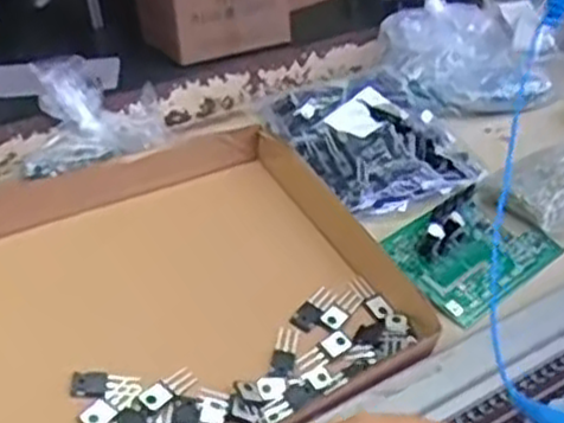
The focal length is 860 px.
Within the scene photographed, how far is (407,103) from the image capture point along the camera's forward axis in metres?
0.828

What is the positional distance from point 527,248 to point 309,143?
0.222m

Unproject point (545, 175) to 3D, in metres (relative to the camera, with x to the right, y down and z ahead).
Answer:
(0.227, -0.031, 0.728)

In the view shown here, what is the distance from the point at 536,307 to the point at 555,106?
0.345 metres

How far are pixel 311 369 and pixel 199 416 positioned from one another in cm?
8.3

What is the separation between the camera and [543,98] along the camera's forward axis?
0.899 m

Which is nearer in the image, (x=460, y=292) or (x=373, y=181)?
(x=460, y=292)

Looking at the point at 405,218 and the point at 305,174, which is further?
the point at 405,218

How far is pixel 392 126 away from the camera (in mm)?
783

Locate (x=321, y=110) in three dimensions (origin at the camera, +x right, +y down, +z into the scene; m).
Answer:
(0.038, -0.096, 0.820)

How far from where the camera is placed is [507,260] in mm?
670

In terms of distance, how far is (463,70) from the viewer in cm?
91.4

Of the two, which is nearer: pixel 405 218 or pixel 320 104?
pixel 405 218

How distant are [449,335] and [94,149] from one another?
0.351 metres

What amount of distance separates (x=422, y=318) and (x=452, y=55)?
1.418 ft

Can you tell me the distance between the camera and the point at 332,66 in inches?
37.63

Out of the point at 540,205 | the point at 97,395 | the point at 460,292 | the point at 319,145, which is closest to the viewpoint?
the point at 97,395

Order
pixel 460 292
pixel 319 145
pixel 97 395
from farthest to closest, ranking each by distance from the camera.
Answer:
pixel 319 145 > pixel 460 292 > pixel 97 395

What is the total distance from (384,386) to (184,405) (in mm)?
126

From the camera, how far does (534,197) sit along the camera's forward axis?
2.323 feet

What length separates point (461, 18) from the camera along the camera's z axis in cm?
96.3

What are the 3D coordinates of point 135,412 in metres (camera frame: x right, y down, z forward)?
(-0.088, 0.122, 0.521)

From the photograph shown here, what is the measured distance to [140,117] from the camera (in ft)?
2.597
